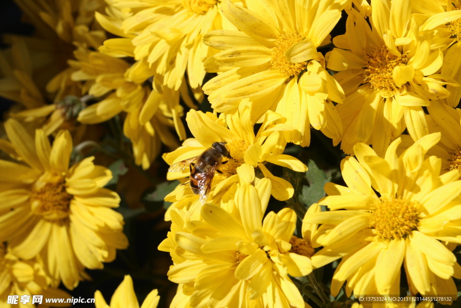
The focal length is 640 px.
Input: Need depth of the yellow flower disc seen at (382, 70) from the camera. (in inches) Answer in JSON.
Output: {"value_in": 7.0}
Input: To pick up the yellow flower disc seen at (382, 70), how wide is it across in inches? Answer in JSON.
Output: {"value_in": 0.5}
